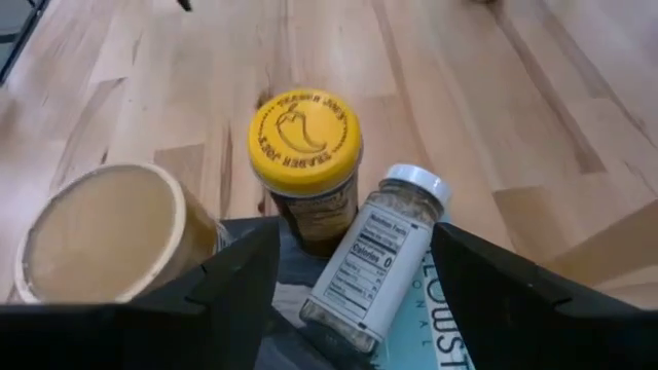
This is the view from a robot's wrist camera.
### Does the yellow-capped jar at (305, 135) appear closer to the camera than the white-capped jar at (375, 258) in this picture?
yes

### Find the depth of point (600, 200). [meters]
0.232 m

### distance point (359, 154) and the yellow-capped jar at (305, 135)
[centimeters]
2.4 cm

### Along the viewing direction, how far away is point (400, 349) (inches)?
7.5 in

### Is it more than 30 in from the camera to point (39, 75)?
no

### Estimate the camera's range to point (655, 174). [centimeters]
23.9 cm

